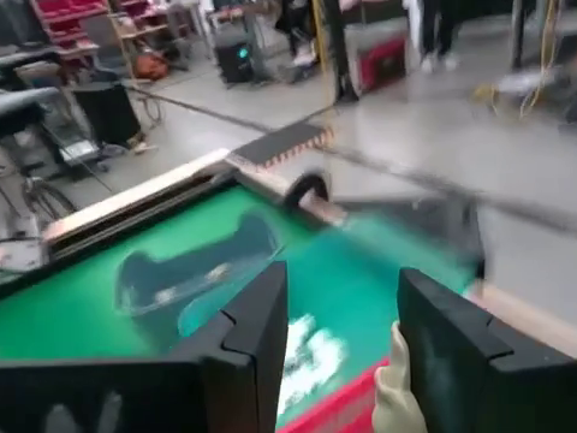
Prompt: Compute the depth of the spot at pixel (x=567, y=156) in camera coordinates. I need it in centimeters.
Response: 200.0 centimeters from the camera.

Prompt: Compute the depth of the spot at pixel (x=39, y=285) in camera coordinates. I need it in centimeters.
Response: 51.2 centimeters from the camera.

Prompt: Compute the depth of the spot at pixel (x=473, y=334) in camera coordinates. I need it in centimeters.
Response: 6.6 centimeters from the camera.

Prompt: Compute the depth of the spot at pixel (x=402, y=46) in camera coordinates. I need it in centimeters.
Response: 344.0 centimeters from the camera.

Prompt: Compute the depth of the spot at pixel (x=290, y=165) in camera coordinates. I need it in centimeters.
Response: 261.7 centimeters from the camera.

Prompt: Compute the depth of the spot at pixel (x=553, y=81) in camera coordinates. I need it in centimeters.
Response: 256.8 centimeters from the camera.

